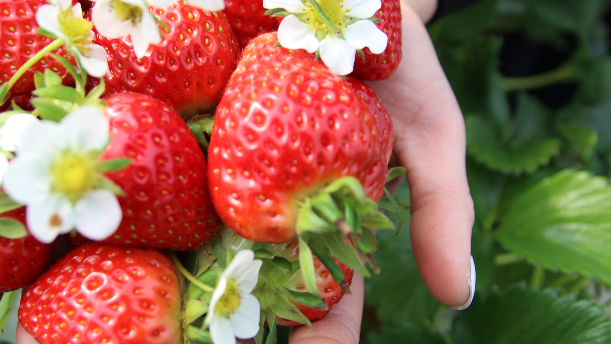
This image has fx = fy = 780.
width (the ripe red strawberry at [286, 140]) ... 4.2cm
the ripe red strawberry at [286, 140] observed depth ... 17.5cm
